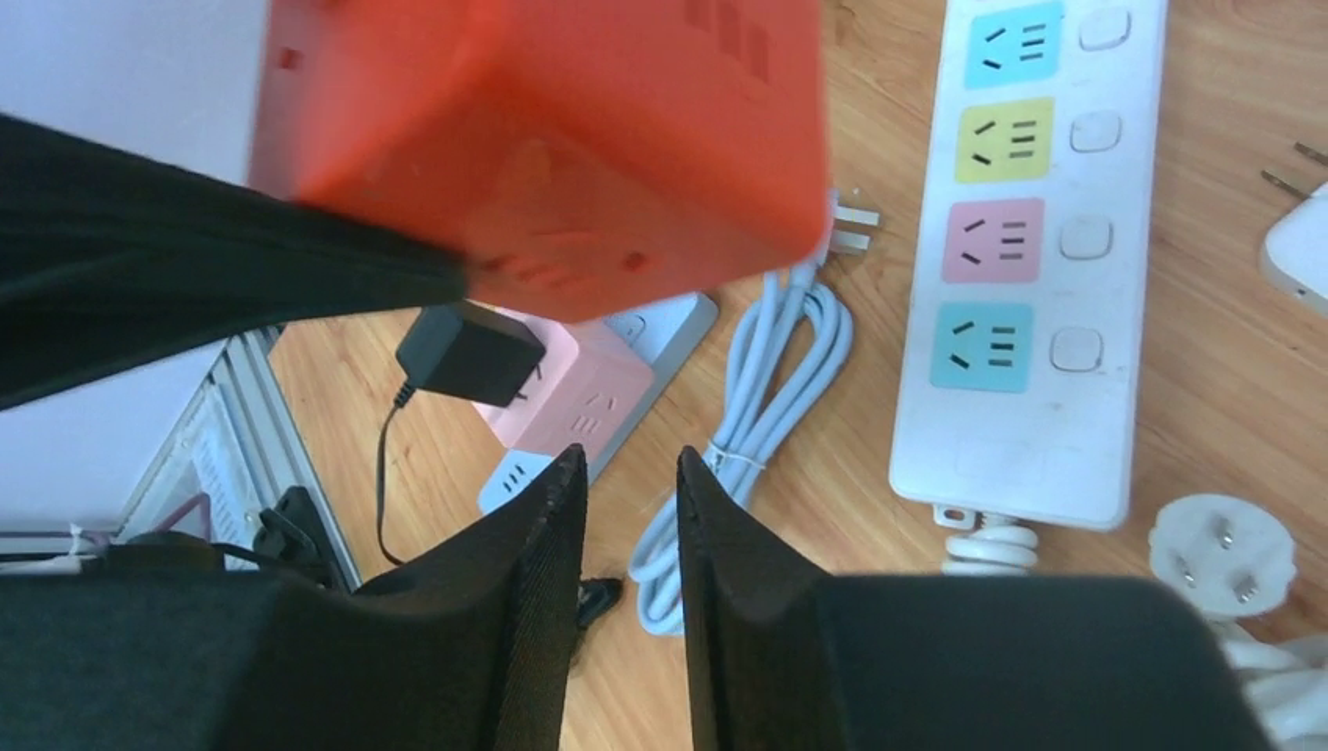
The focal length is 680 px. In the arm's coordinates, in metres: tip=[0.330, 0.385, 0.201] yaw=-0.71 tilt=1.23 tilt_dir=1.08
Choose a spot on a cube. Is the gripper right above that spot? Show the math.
Cube: at (548, 141)
Where the gripper would land: (862, 519)
Gap right in the picture ≈ 0.044 m (measured in the arm's xy plane; from this camera angle, the point appears left of the landing spot)
Gap up in the picture ≈ 0.016 m
Picture right, in the arm's axes = (cos(yaw), sin(yaw)) = (cos(-0.71), sin(-0.71)) = (0.758, -0.652)
Picture up, in the arm's axes = (-sin(yaw), cos(yaw)) = (0.652, 0.758)
Move = gap right × picture right + gap up × picture up = 0.044 × (0.758, -0.652) + 0.016 × (0.652, 0.758) = (0.044, -0.017) m
Goal = tip + move = (0.330, 0.385) + (0.044, -0.017) = (0.374, 0.368) m
Length of the move = √(0.044² + (-0.017)²) = 0.047 m
Lined up (within 0.02 m)? 0.047 ≥ 0.02, so no
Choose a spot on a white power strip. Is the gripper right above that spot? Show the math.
White power strip: at (1026, 266)
Where the gripper would land: (862, 519)
Gap right in the picture ≈ 0.080 m
Gap up in the picture ≈ 0.087 m
Picture right, in the arm's axes = (cos(yaw), sin(yaw)) = (cos(-0.71), sin(-0.71)) = (0.758, -0.652)
Picture up, in the arm's axes = (-sin(yaw), cos(yaw)) = (0.652, 0.758)
Move = gap right × picture right + gap up × picture up = 0.080 × (0.758, -0.652) + 0.087 × (0.652, 0.758) = (0.117, 0.014) m
Goal = tip + move = (0.330, 0.385) + (0.117, 0.014) = (0.447, 0.399) m
Length of the move = √(0.117² + 0.014²) = 0.118 m
Lined up (within 0.02 m)? 0.118 ≥ 0.02, so no
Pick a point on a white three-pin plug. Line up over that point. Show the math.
White three-pin plug: at (1222, 551)
Where the gripper would land: (862, 519)
Gap right in the picture ≈ 0.116 m
Gap up in the picture ≈ -0.017 m
Picture right, in the arm's axes = (cos(yaw), sin(yaw)) = (cos(-0.71), sin(-0.71)) = (0.758, -0.652)
Picture up, in the arm's axes = (-sin(yaw), cos(yaw)) = (0.652, 0.758)
Move = gap right × picture right + gap up × picture up = 0.116 × (0.758, -0.652) + (-0.017) × (0.652, 0.758) = (0.077, -0.089) m
Goal = tip + move = (0.330, 0.385) + (0.077, -0.089) = (0.407, 0.296) m
Length of the move = √(0.077² + (-0.089)²) = 0.118 m
Already lined up (within 0.02 m)? 0.118 ≥ 0.02, so no
